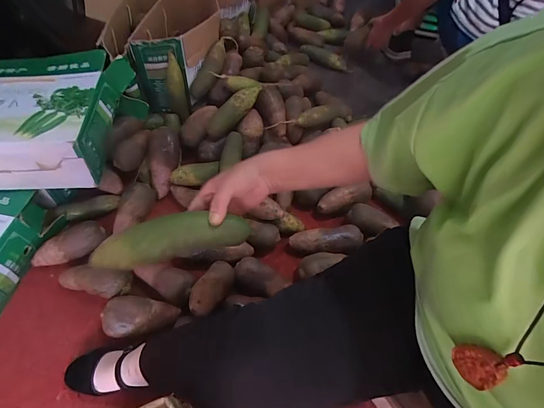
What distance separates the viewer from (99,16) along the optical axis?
1315mm

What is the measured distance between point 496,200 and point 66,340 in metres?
0.797

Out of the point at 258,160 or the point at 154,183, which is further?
the point at 154,183

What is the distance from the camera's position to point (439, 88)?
27.5 cm

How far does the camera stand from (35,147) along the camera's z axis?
588 millimetres

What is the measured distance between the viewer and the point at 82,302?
27.30 inches

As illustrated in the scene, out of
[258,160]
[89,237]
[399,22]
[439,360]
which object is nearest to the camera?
[439,360]

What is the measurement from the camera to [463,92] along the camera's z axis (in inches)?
9.74

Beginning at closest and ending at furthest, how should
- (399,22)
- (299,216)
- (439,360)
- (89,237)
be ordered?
(439,360)
(89,237)
(299,216)
(399,22)

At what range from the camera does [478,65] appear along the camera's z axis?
248 millimetres

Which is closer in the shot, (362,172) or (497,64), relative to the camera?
(497,64)

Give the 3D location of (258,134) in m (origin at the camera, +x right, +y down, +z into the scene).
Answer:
(-0.043, -0.203, 0.925)

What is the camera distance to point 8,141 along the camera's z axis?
0.570 metres

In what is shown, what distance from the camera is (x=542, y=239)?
218mm

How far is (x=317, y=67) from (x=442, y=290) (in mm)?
1089

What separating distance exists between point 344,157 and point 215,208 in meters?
0.185

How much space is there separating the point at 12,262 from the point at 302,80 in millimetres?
974

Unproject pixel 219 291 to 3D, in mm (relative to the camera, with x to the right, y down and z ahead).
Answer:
(-112, 185, 662)

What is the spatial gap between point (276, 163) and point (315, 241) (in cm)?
38.3

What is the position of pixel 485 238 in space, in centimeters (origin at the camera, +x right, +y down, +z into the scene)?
(16.0, 2.6, 25.8)

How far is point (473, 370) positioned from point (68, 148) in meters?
0.709

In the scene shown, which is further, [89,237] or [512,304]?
[89,237]

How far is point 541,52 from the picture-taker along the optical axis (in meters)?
0.207
